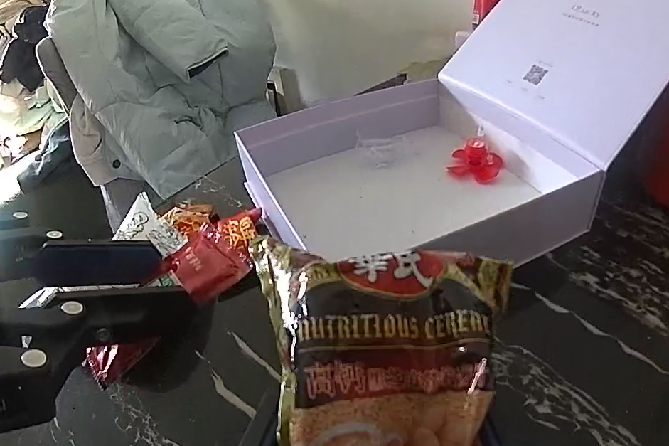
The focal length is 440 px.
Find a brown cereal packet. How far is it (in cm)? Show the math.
Location: (384, 341)
Endpoints: (280, 398), (492, 383)
Apparent size = sqrt((492 - 280)**2 + (398 - 383)**2) = 213 px
True size ~ 4.8 cm
Distance from the camera = focal length * true size / apparent size = 440 * 4.8 / 213 = 9.9 cm
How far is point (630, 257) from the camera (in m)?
0.305
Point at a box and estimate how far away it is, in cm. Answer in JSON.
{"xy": [569, 62], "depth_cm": 32.0}
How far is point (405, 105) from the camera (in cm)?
42.9
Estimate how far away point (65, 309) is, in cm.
10.6
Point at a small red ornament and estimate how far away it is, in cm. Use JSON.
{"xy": [475, 158], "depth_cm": 37.5}
